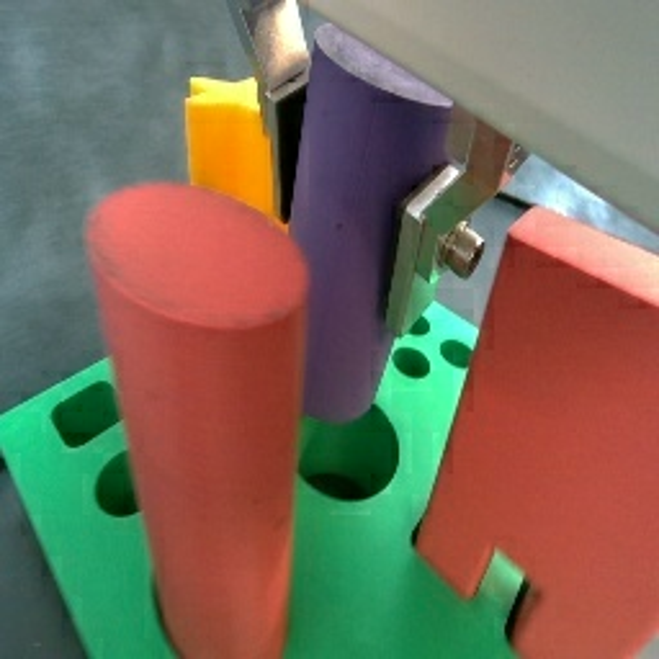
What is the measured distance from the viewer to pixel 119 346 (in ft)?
0.248

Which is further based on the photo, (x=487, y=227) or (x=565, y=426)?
(x=487, y=227)

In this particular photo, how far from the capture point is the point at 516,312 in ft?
0.329

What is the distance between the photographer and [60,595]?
0.179 m

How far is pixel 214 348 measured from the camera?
68 mm

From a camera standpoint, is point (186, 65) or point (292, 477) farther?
point (186, 65)

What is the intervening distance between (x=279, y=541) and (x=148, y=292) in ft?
0.197

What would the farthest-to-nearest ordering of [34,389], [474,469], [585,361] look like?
1. [34,389]
2. [474,469]
3. [585,361]

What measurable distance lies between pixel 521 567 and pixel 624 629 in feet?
0.085

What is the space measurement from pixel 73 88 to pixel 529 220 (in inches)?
11.77

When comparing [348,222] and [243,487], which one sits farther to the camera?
[348,222]

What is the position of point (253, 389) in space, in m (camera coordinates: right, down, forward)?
(-0.013, 0.008, 0.074)

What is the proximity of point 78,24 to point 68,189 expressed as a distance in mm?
95

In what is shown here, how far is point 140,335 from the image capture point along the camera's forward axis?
0.070m

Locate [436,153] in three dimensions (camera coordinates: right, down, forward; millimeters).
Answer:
(30, -36, 107)

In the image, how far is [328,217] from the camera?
0.371 feet

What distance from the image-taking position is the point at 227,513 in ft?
0.288

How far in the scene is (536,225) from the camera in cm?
10.0

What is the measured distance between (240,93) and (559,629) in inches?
6.98

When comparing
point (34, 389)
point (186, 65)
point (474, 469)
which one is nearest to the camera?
point (474, 469)

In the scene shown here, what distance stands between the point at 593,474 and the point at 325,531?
9.3cm

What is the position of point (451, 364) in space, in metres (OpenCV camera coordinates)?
(0.081, 0.015, 0.251)

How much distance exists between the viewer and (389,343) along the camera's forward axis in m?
0.141
